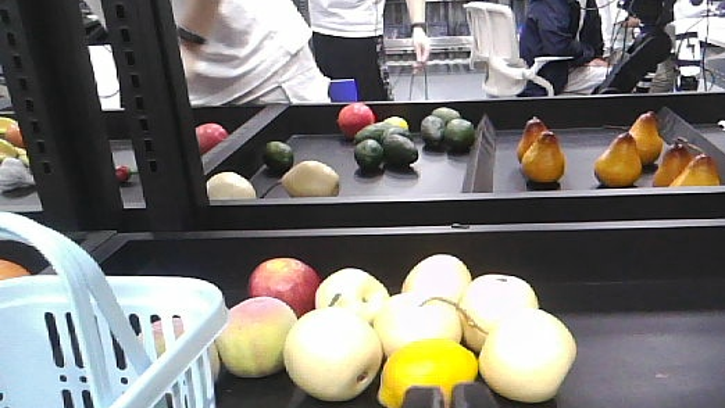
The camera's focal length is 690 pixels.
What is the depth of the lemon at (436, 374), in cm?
58.9
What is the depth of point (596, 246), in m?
0.817
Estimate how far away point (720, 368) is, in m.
0.650
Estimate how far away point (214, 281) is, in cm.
85.2
